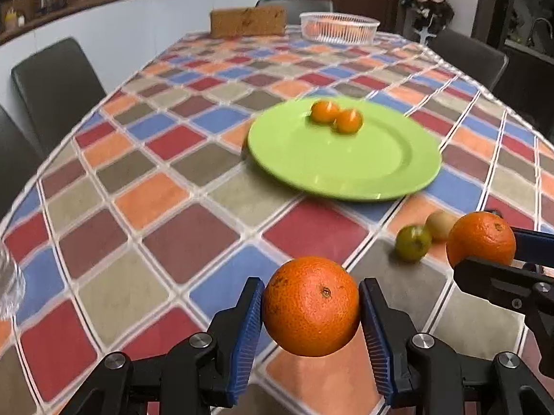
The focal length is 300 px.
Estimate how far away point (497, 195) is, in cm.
29.9
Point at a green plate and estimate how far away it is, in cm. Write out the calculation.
Position in the image: (390, 158)
Edges: (250, 129), (440, 166)
Span in pixels = sqrt((440 - 250)^2 + (166 - 129)^2) = 194 px
Physical span ≈ 21.3 cm
Depth = focal length * physical span / span in pixels = 300 * 21.3 / 194 = 32.9 cm
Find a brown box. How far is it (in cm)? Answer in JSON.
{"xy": [254, 20], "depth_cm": 80.8}
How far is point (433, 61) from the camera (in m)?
0.765
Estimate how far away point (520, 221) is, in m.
0.268
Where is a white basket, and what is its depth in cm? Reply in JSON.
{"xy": [348, 29], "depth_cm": 77.8}
